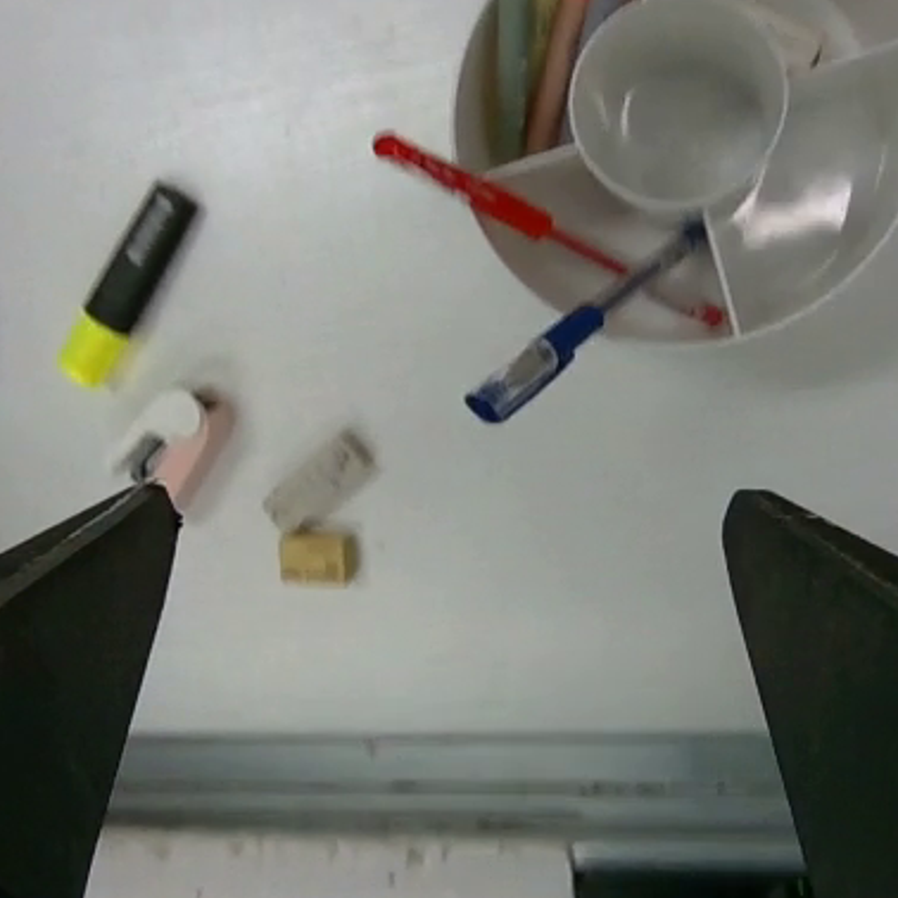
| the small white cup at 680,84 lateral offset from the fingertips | 9 cm to the right |
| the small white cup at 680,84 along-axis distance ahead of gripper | 23 cm |
